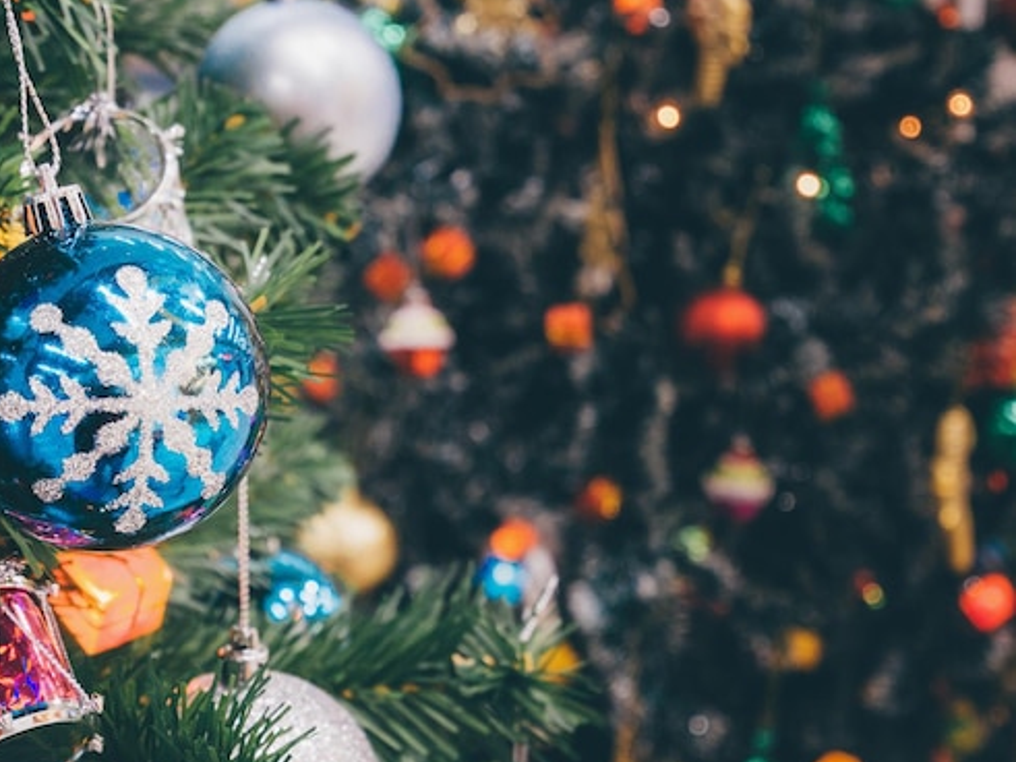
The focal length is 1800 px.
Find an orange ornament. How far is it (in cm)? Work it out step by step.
Position in the image: (110, 595)
Edge pixels: (54, 609), (172, 580)
Size in pixels = √((172 - 54)² + (609 - 580)²) = 122 px
Real size ≈ 2.8 cm
Depth = focal length · real size / size in pixels = 1800 · 2.8 / 122 = 41.3 cm
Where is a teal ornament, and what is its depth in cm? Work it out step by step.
Position in the image: (102, 386)
Edge pixels: (44, 232), (164, 535)
Size in pixels = √((164 - 44)² + (535 - 232)²) = 326 px
Real size ≈ 6.2 cm
Depth = focal length · real size / size in pixels = 1800 · 6.2 / 326 = 34.2 cm
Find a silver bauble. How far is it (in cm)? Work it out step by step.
Position in the image: (313, 75)
Edge pixels: (228, 19), (398, 129)
Size in pixels = √((398 - 228)² + (129 - 19)²) = 202 px
Real size ≈ 5.8 cm
Depth = focal length · real size / size in pixels = 1800 · 5.8 / 202 = 51.7 cm
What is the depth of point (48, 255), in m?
0.349
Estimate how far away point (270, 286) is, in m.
0.419
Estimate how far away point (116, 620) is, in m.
0.418
